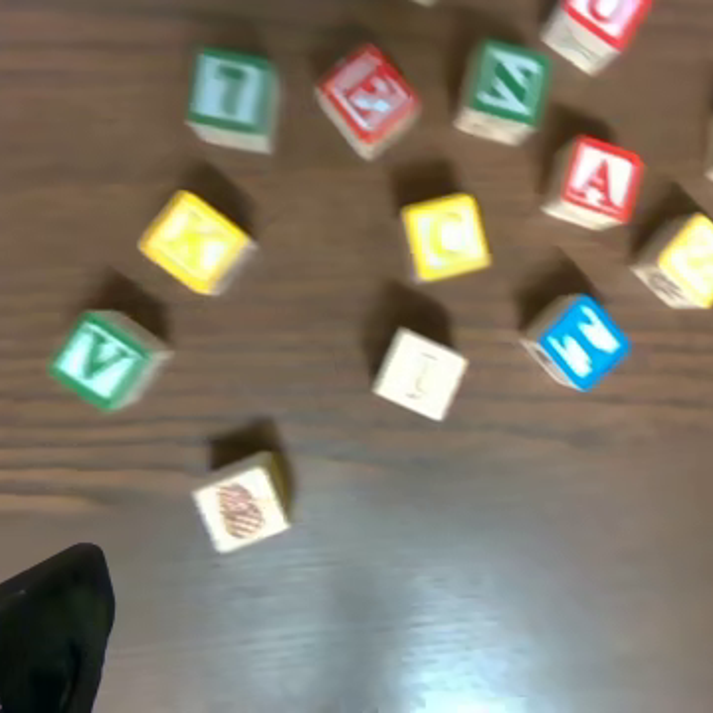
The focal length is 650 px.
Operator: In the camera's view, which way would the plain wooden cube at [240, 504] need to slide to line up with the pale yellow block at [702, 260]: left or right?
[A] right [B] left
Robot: [A]
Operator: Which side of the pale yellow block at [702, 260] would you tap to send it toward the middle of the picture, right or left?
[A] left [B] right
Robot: [B]
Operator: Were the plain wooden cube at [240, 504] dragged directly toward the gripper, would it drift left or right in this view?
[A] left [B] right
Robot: [B]
